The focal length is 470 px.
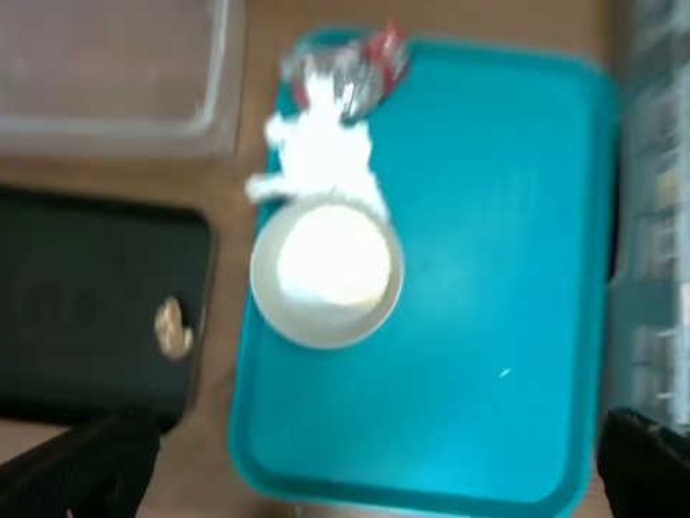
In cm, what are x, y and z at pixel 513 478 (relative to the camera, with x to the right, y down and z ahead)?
(14.4, 18.7, 38.5)

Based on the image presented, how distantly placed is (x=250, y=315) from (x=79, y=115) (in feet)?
0.818

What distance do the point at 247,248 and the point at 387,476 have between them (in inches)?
9.13

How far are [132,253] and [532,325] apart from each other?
359 mm

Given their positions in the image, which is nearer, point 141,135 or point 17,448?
point 141,135

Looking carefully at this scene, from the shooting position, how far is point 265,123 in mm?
438

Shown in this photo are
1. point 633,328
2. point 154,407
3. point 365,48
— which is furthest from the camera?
point 154,407

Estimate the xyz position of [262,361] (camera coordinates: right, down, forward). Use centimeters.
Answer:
(-7.1, 8.9, 41.1)

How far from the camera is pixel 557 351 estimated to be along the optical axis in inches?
15.53

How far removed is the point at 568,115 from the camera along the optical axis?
418mm

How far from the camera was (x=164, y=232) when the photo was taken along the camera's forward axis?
0.429 meters

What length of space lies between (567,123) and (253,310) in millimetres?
330

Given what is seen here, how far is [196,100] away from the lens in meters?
0.445

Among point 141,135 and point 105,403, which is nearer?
point 141,135

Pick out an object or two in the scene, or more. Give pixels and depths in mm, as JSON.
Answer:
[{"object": "napkin", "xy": [321, 151], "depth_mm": 397}, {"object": "bowl", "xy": [328, 274], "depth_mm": 405}, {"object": "brown scrap", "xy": [171, 327], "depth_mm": 392}, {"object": "black tray", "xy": [48, 311], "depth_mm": 428}]

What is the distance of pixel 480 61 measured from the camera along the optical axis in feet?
1.398

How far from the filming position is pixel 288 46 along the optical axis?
44.6cm

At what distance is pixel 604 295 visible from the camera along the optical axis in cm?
38.5
